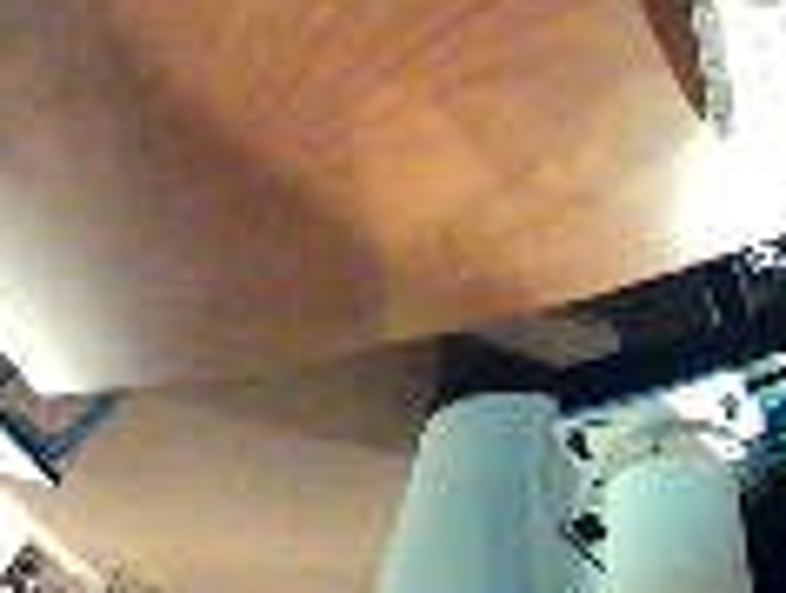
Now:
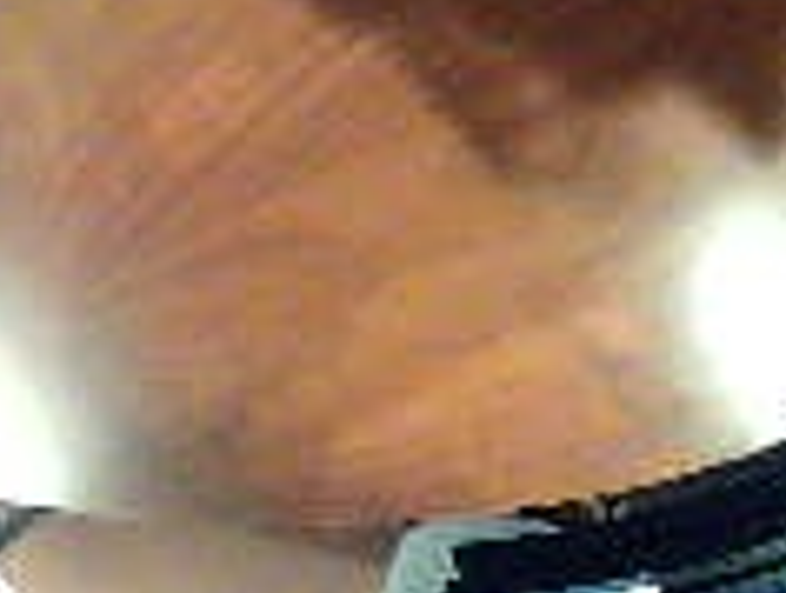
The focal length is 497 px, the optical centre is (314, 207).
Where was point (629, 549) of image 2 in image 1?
[714, 346]
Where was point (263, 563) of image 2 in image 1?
[287, 455]
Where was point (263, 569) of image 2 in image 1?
[286, 462]
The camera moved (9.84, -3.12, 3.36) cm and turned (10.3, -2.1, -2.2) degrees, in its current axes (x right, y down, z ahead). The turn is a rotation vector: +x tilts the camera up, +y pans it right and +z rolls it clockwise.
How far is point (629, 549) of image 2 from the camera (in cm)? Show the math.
Match in image 1: (714, 346)
Lens distortion: too large to triangulate
Estimated depth: about 19.9 cm
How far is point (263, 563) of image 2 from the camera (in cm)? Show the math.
Match in image 1: (287, 455)
Lens distortion: too large to triangulate
Estimated depth: about 154.0 cm
